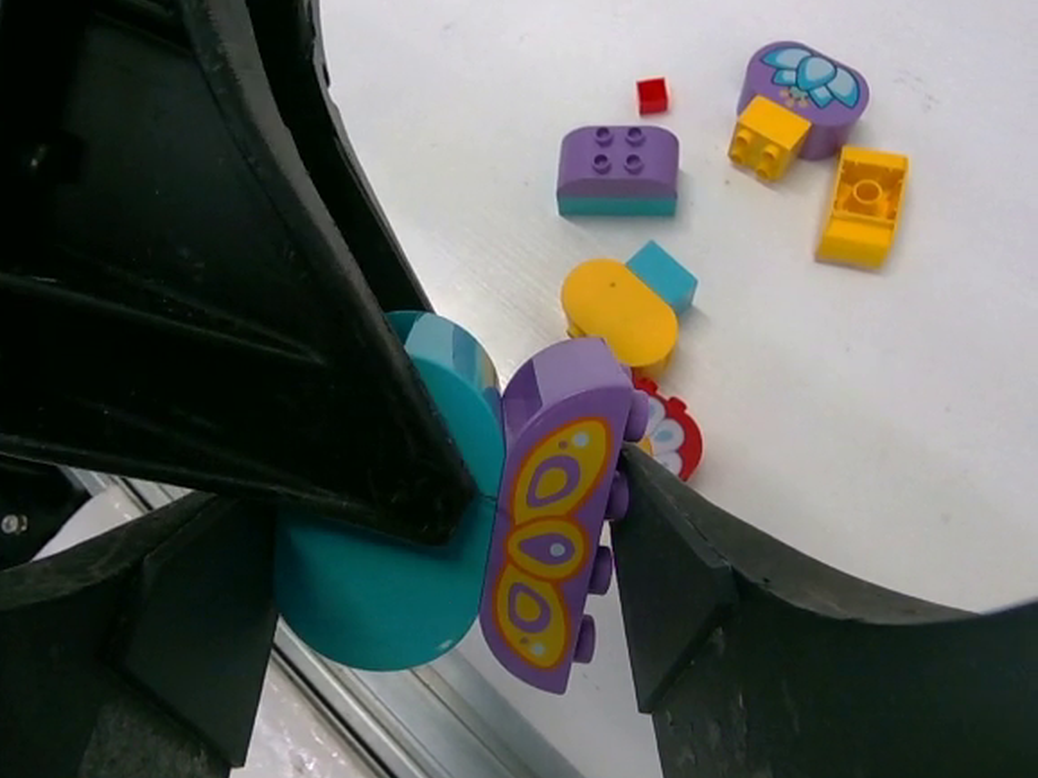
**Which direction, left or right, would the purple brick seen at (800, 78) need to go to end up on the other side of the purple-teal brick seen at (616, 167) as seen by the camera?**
Left.

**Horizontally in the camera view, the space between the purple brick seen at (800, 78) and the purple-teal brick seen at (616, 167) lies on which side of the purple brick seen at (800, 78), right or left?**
Left.

